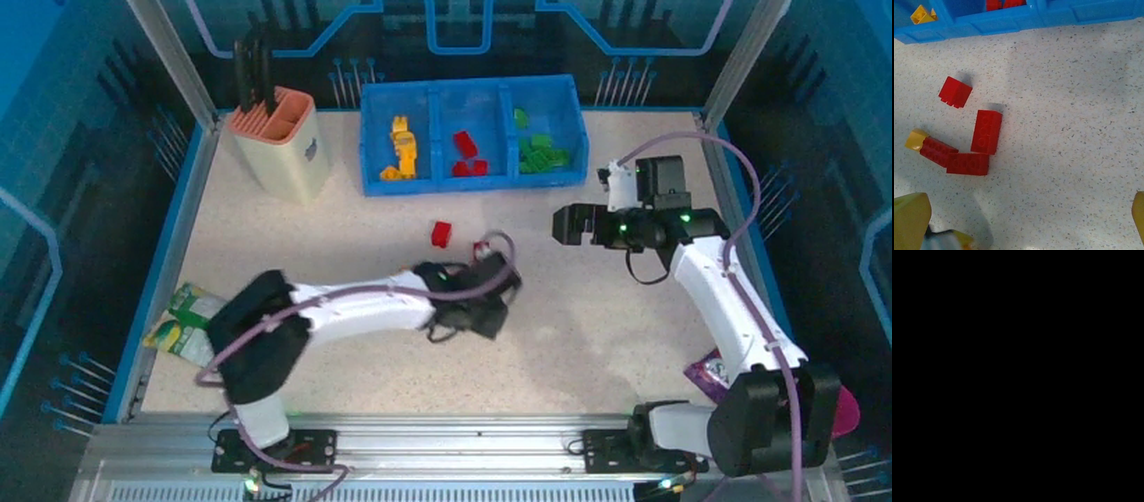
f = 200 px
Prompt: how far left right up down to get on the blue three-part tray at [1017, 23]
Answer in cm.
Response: 1.7 cm to the left, then 7.6 cm up

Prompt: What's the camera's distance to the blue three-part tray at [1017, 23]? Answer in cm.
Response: 28.5 cm

